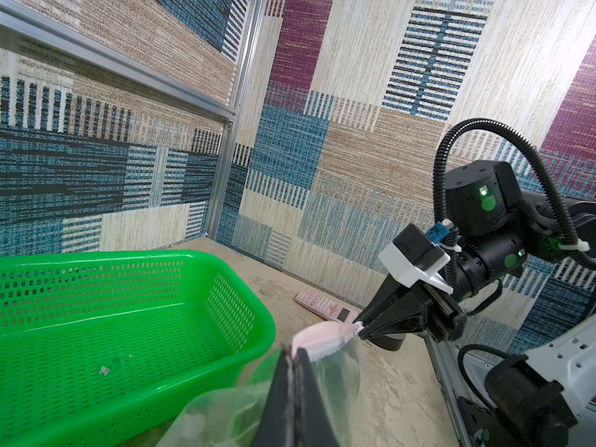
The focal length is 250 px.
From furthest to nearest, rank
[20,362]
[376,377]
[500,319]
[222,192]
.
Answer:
1. [222,192]
2. [500,319]
3. [376,377]
4. [20,362]

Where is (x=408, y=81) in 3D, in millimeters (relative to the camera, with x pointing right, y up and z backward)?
(277, 336, -622)

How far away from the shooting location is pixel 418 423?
1.366 feet

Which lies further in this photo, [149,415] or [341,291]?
[341,291]

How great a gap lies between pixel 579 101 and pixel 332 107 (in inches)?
20.73

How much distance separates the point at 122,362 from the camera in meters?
0.34

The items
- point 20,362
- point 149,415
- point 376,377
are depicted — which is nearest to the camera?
point 149,415

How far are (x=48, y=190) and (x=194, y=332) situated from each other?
0.33 m

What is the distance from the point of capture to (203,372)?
26.7 cm

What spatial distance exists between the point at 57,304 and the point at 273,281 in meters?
0.43

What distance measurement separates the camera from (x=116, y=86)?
44.4 cm

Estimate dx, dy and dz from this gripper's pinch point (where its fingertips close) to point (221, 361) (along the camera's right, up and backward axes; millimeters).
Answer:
(-86, -99, -191)

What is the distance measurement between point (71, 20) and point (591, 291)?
111.3 cm

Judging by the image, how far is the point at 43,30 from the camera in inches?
12.41

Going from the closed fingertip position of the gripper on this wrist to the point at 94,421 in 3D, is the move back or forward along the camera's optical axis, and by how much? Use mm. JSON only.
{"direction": "forward", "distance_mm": 103}

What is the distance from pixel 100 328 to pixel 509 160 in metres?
0.86

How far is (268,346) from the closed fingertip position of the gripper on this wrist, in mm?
263

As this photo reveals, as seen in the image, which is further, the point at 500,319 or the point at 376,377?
the point at 500,319

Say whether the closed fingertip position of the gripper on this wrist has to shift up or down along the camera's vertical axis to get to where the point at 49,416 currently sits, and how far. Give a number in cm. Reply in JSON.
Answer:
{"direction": "down", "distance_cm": 14.1}

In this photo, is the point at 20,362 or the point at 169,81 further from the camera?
the point at 169,81

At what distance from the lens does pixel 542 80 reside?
54.0 centimetres

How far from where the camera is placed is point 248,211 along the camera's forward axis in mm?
819

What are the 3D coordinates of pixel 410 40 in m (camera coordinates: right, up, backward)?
(0.277, 0.422, -0.606)

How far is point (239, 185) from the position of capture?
816 millimetres

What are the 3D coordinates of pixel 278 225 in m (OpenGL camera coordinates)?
(-0.065, -0.005, -0.793)

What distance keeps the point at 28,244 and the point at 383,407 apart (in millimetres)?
635

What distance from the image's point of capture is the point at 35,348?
0.32 m
